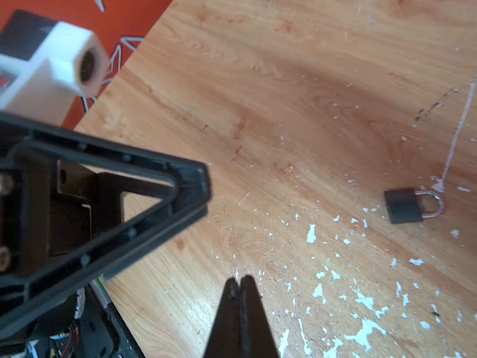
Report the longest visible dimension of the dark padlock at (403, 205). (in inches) Estimated 2.2 in.
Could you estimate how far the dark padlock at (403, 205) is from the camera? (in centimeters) The dark padlock at (403, 205) sits about 26.7 cm away.
